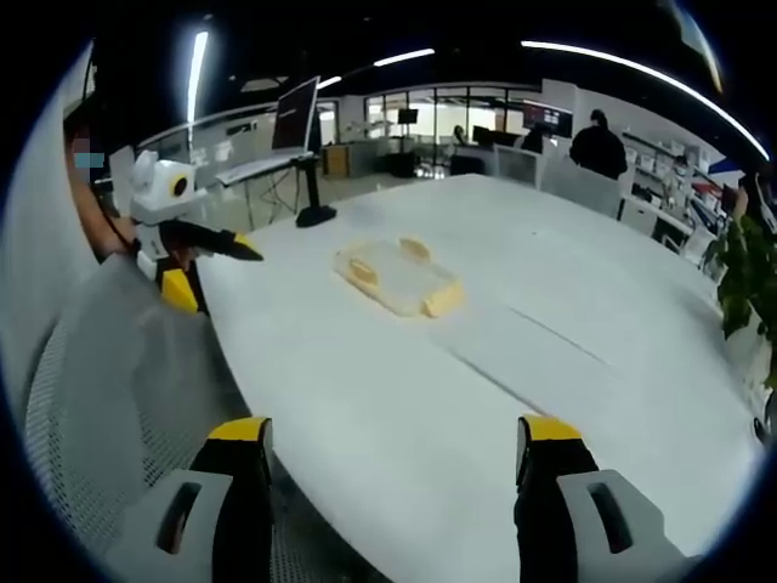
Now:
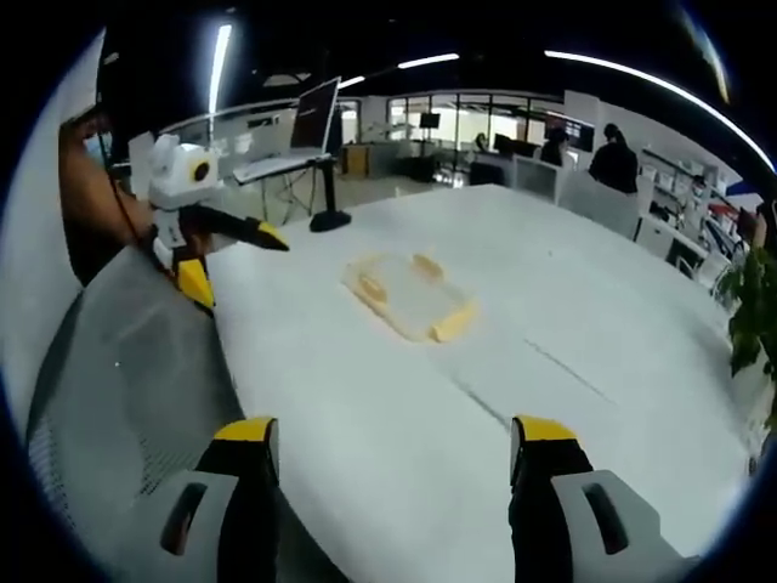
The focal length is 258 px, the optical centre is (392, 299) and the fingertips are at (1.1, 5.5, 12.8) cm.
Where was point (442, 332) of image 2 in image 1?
[434, 307]
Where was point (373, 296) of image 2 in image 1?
[364, 280]
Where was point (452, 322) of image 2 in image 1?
[443, 298]
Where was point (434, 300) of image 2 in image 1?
[423, 279]
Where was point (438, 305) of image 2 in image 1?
[428, 283]
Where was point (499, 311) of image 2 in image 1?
[488, 286]
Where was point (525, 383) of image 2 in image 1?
[521, 351]
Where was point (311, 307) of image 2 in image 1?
[303, 295]
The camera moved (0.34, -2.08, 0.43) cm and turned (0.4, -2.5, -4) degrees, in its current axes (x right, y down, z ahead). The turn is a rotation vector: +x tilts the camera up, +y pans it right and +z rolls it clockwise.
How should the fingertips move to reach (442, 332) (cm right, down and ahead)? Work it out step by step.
In image 1: (434, 307)
Lens distortion: small
Corrected for the turn = (434, 307) rotated by (-0.4, 2.5, 4) degrees = (445, 312)
Shift in y = 312 - 332 = -20 px
Pixels from centre = 312 - 299 = 13 px
Depth = (focal length * move down - pixels from centre * move ahead) / shift = (258 * (-2.08) - 13 * 0.43) / (-20) = (-536.64 - 5.59) / (-20) = -542.23 / (-20) = 27.1 cm
Right of the camera = (x - centre x) * depth / focal length = (442 - 392) * 27.1 / 258 = 5.3 cm
Down from the camera = (y - centre y) * depth / focal length = (332 - 299) * 27.1 / 258 = 3.5 cm
From the fingertips = (right, down, depth) - fingertips = (5.3, 3.5, 27.1) - (1.1, 5.5, 12.8) = (4.2, -2.0, 14.3) cm
Between the fingers? no
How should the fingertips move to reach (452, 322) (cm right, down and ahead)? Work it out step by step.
In image 1: (443, 298)
Lens distortion: small
Corrected for the turn = (443, 298) rotated by (-0.4, 2.5, 4) degrees = (455, 304)
Shift in y = 304 - 322 = -18 px
Pixels from centre = 304 - 299 = 5 px
Depth = (focal length * move down - pixels from centre * move ahead) / shift = (258 * (-2.08) - 5 * 0.43) / (-18) = (-536.64 - 2.15) / (-18) = -538.79 / (-18) = 29.9 cm
Right of the camera: about 7.1 cm
Down from the camera: about 2.8 cm
From the fingertips = (right, down, depth) - fingertips = (7.1, 2.8, 29.9) - (1.1, 5.5, 12.8) = (6.0, -2.7, 17.1) cm
Between the fingers? no
